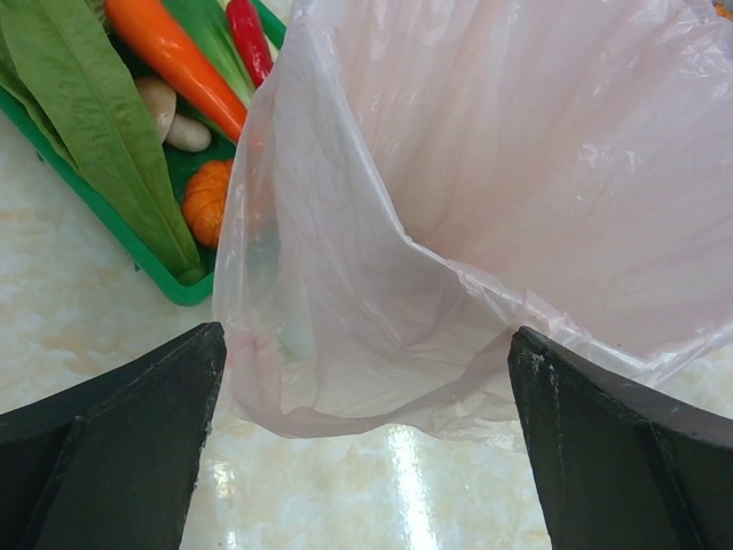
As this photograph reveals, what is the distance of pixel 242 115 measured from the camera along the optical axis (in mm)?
391

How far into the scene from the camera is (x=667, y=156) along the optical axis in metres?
0.254

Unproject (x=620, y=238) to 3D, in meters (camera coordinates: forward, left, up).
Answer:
(0.264, -0.135, 0.019)

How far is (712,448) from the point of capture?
62 mm

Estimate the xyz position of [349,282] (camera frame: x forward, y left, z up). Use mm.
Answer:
(181, 6, -3)

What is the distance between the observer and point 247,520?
35.8 centimetres

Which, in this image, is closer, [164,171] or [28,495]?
[28,495]

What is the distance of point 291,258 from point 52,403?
0.127m

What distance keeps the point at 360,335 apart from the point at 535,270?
0.160 metres

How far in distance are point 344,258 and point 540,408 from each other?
0.085 metres

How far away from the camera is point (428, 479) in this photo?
40.9 centimetres

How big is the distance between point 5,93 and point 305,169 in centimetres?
30.4

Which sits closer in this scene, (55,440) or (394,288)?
(55,440)

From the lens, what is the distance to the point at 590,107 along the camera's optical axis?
0.281 m

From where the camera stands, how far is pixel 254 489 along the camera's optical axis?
1.202 feet

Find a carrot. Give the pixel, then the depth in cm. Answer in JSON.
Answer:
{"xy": [172, 59], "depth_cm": 37.6}

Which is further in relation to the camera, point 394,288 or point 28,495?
point 394,288

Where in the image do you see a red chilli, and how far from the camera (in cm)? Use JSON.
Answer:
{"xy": [250, 39], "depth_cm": 41.4}

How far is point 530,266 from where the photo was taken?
31.5 cm
